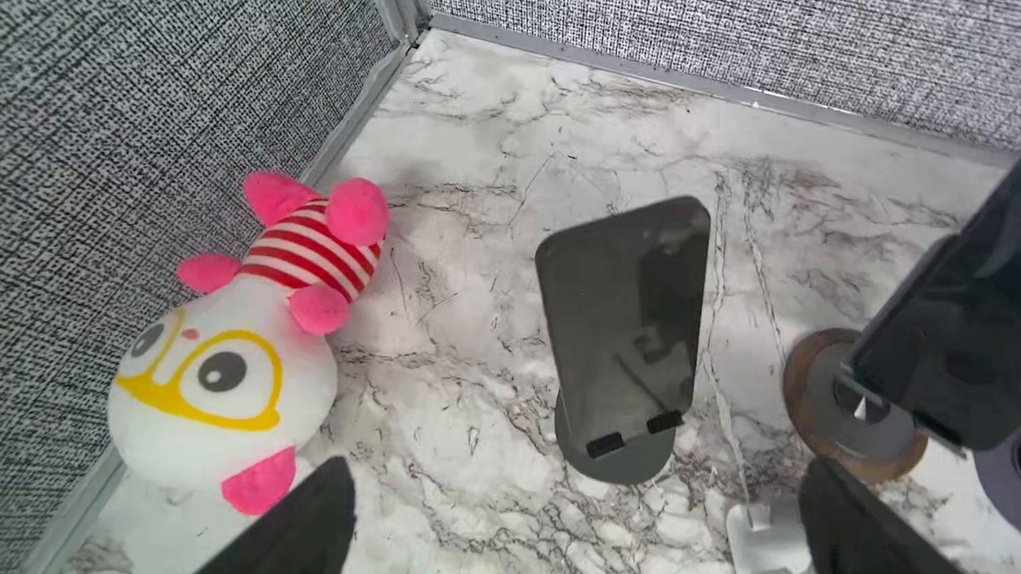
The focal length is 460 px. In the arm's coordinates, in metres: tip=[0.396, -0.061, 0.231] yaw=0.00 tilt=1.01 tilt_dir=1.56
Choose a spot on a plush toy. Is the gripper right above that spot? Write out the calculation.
Plush toy: pixel (225, 381)
Going straight down, the gripper lands at: (565, 508)
Error right in the picture ~ -0.185 m
Error up in the picture ~ 0.056 m
Picture right, in the arm's axes = (cos(yaw), sin(yaw)) = (cos(0.00), sin(0.00)) = (1.000, 0.000)
Picture up, in the arm's axes = (-sin(yaw), cos(yaw)) = (0.000, 1.000)
Move = error right * picture right + error up * picture up = -0.185 * (1.000, 0.000) + 0.056 * (0.000, 1.000) = (-0.185, 0.056) m
Target = tip + move = (0.396, -0.061) + (-0.185, 0.056) = (0.211, -0.005) m
Distance to move = sqrt((-0.185)**2 + 0.056**2) = 0.193 m
Lined up (within 0.02 m)? 0.193 >= 0.02, so no
